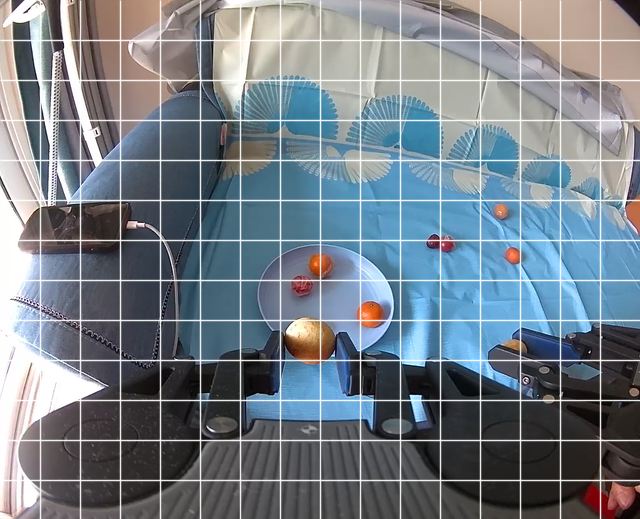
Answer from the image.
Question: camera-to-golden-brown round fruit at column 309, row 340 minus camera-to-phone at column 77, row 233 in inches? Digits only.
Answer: -5.0

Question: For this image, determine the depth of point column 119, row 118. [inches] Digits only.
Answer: 32.0

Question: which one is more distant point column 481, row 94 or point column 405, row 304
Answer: point column 481, row 94

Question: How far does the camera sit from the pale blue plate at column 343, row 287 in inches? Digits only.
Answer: 18.4

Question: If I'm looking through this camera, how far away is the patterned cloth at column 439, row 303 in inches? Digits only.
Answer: 18.0

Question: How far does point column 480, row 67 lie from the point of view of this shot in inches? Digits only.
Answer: 22.9

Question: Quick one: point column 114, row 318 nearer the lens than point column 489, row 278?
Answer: Yes.

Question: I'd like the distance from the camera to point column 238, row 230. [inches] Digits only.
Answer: 20.6

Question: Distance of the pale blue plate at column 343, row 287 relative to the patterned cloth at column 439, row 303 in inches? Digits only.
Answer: 6.4

